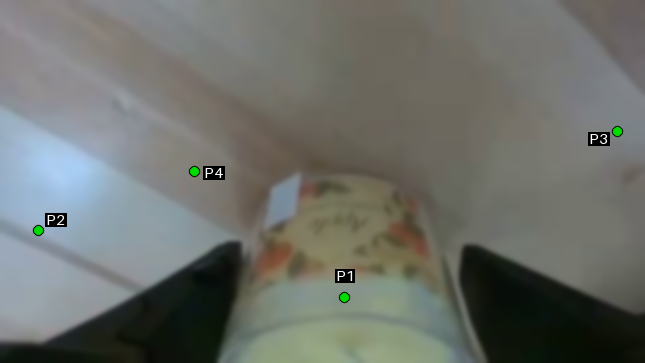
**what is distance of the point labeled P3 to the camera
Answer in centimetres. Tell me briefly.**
I'd estimate 9.7 centimeters.

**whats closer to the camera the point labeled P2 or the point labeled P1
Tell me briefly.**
That would be the point labeled P1.

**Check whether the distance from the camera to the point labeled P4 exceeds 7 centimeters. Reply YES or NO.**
YES

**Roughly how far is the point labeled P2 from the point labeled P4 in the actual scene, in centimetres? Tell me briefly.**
Around 5.4 centimeters, point to point.

